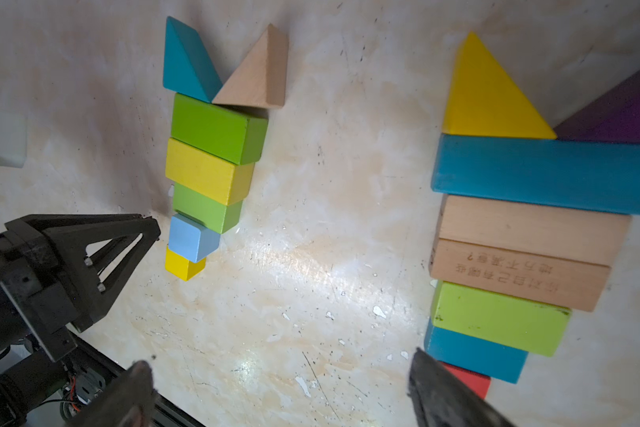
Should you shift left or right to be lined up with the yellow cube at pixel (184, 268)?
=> My answer: left.
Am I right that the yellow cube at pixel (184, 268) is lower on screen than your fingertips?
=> No.
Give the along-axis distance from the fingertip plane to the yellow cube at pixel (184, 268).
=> I'd say 12.4 cm.
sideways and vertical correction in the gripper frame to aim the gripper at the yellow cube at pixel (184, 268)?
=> Move the gripper 8.6 cm to the left and 4.7 cm down.
